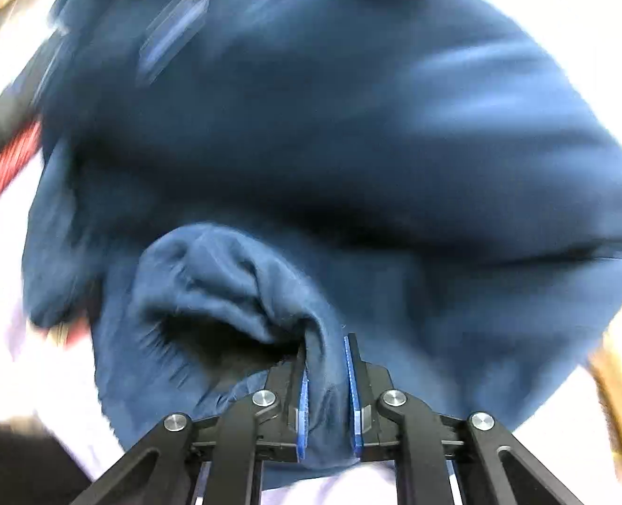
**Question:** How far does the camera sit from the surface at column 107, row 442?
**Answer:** approx. 17.7 cm

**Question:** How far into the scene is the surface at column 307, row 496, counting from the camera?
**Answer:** approx. 17.4 cm

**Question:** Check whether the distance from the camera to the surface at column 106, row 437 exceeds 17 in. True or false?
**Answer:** false

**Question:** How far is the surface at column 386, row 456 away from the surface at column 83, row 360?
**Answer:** approx. 30.0 cm

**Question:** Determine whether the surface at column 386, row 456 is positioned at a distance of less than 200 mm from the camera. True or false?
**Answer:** true

